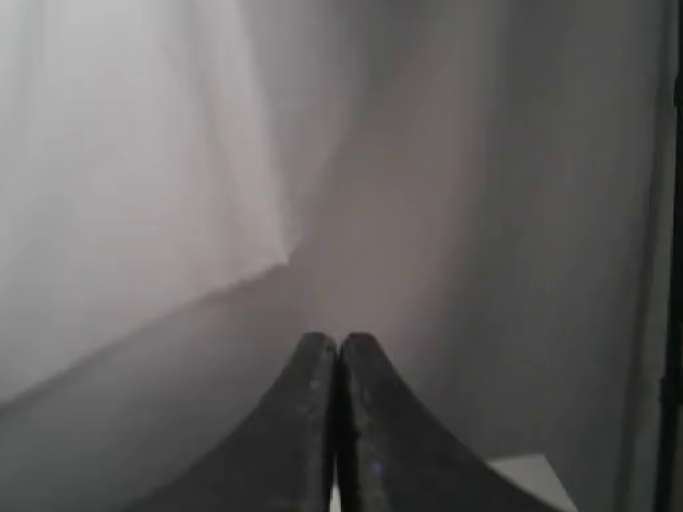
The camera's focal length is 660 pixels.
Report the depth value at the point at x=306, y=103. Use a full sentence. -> The range from the camera to the point at x=306, y=103 is 723 mm.
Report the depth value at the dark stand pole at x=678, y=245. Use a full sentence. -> The range from the camera to the dark stand pole at x=678, y=245 is 917 mm.
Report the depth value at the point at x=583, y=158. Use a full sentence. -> The range from the camera to the point at x=583, y=158 is 825 mm.
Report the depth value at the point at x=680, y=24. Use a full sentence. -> The range from the camera to the point at x=680, y=24 is 760 mm.
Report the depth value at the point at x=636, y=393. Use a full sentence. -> The range from the camera to the point at x=636, y=393 is 990 mm.
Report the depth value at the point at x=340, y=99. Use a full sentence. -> The range from the camera to the point at x=340, y=99 is 731 mm.
